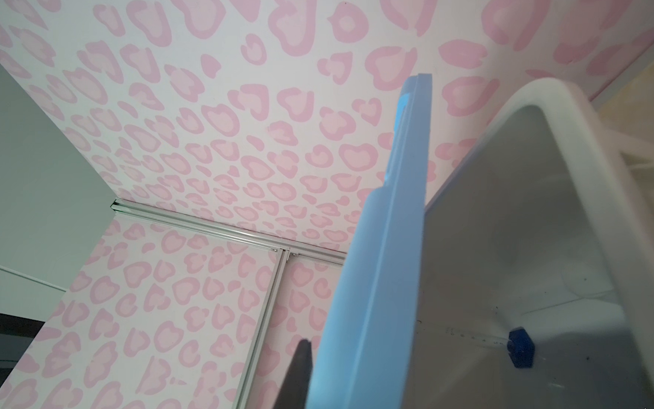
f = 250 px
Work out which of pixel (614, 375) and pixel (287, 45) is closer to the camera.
Pixel (614, 375)
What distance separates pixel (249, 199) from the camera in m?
Approximately 0.667 metres
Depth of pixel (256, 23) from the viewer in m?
Approximately 0.333 metres
